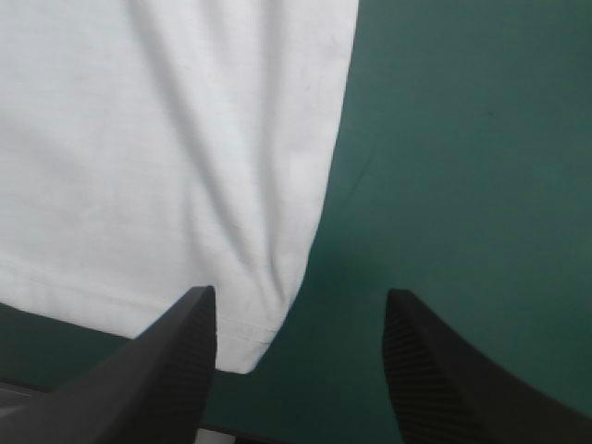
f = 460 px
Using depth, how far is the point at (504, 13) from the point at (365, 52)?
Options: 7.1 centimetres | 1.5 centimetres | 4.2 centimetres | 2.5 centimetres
7.1 centimetres
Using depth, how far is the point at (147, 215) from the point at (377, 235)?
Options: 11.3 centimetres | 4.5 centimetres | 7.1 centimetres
11.3 centimetres
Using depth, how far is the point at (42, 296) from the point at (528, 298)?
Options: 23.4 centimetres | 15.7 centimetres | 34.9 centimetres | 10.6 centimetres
23.4 centimetres
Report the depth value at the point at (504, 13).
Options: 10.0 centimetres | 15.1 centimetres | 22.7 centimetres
22.7 centimetres
